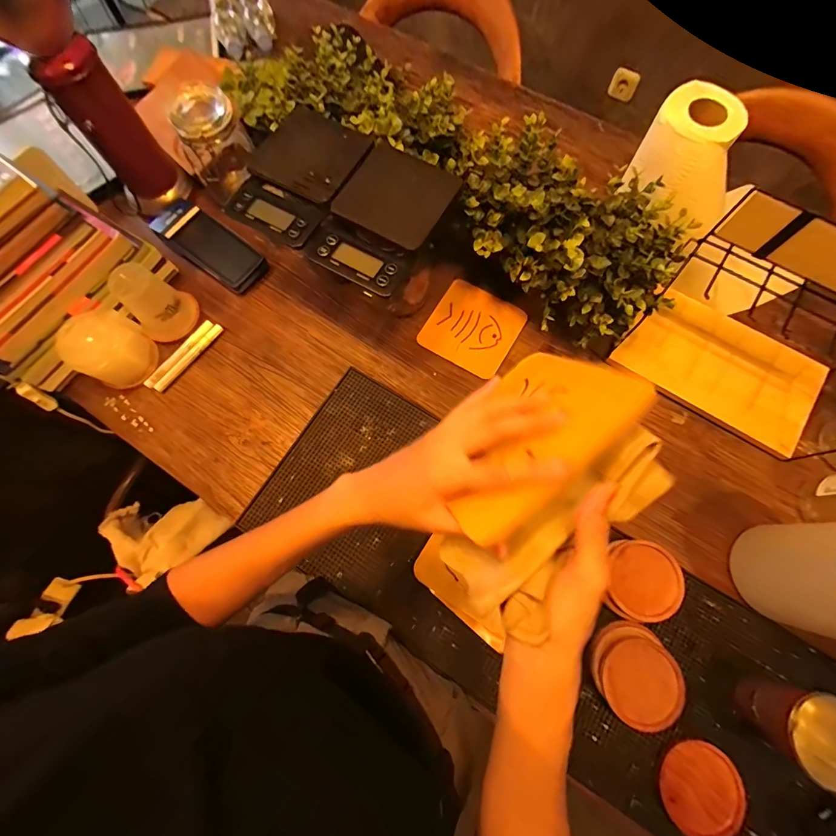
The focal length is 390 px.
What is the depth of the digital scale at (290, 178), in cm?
52.4
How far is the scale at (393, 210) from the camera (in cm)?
50.3
